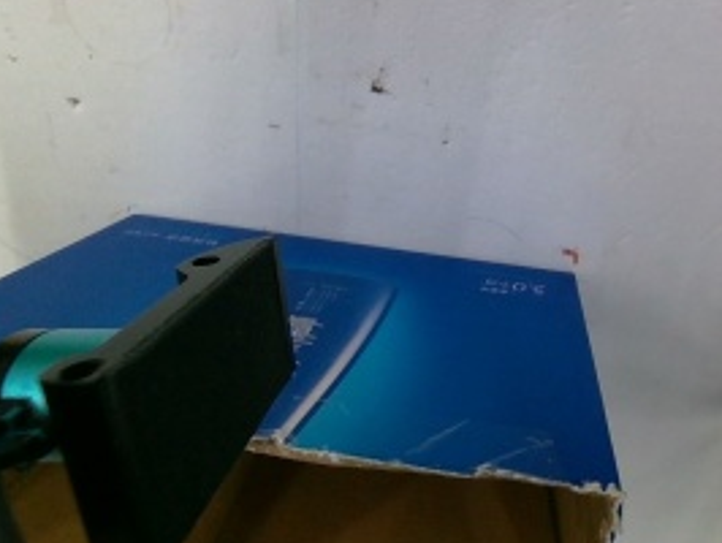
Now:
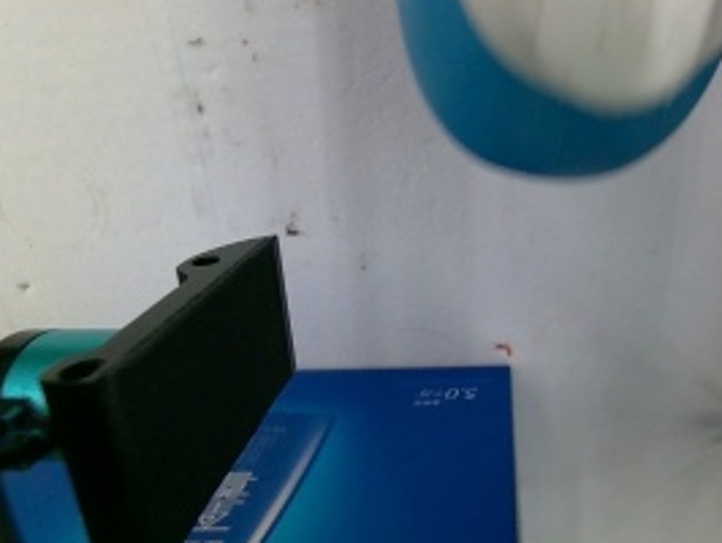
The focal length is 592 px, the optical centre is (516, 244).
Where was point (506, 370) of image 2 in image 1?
[571, 277]
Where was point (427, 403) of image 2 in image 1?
[494, 290]
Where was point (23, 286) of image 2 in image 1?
[73, 101]
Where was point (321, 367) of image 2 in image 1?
[382, 244]
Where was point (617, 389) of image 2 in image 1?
[676, 317]
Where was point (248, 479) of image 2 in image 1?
[313, 324]
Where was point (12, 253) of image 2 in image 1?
[68, 61]
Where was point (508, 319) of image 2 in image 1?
[583, 223]
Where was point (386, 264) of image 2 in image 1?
[470, 142]
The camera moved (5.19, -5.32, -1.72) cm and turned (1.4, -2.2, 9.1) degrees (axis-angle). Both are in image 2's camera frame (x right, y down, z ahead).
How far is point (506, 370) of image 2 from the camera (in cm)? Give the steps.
Same point in image 1: (571, 277)
Lens distortion: small
Corrected for the turn = (571, 277) rotated by (-1.4, 2.2, -9.1) degrees = (600, 281)
Disparity in x = 600 - 506 = 94 px
Pixels from centre = 600 - 516 = 84 px
Depth = (focal length · move right - pixels from centre · move ahead) / disparity = (592 · 5.19 - 84 · (-1.72)) / 94 = (3072.48 - (-144.48)) / 94 = 3216.96 / 94 = 34.2 cm
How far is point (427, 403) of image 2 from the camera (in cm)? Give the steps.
Same point in image 1: (494, 290)
Lens distortion: small
Corrected for the turn = (494, 290) rotated by (-1.4, 2.2, -9.1) degrees = (525, 306)
Disparity in x = 525 - 427 = 98 px
Pixels from centre = 525 - 516 = 9 px
Depth = (focal length · move right - pixels from centre · move ahead) / disparity = (592 · 5.19 - 9 · (-1.72)) / 98 = (3072.48 - (-15.48)) / 98 = 3087.96 / 98 = 31.5 cm
